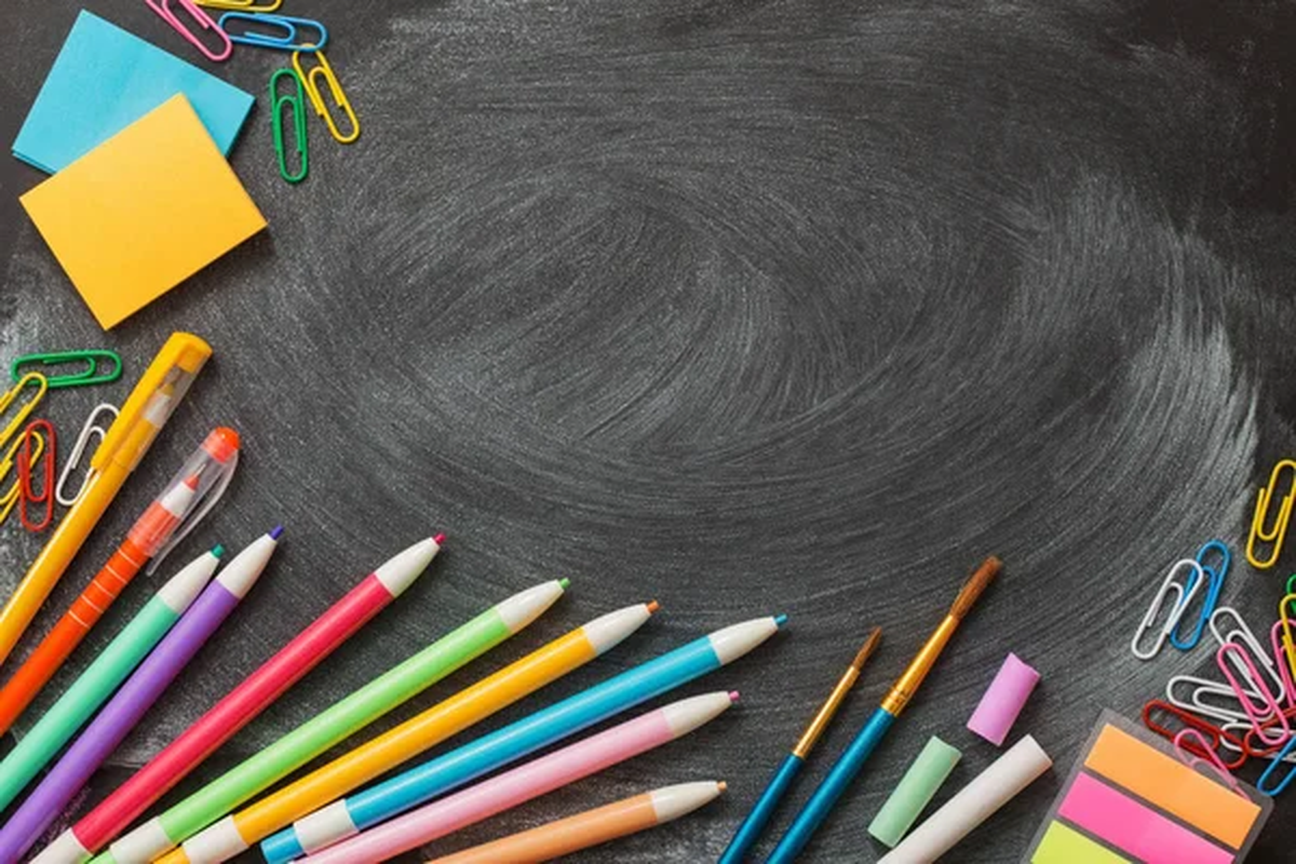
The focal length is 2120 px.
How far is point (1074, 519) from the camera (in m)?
0.588
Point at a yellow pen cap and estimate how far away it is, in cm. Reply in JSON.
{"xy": [152, 402], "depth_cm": 59.4}
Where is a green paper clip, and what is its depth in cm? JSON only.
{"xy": [297, 124], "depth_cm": 59.9}
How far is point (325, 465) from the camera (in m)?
0.596
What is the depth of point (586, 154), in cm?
59.7
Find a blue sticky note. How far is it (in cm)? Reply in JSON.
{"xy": [117, 96], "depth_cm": 60.1}
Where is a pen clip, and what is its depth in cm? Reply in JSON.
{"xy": [197, 510], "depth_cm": 59.8}
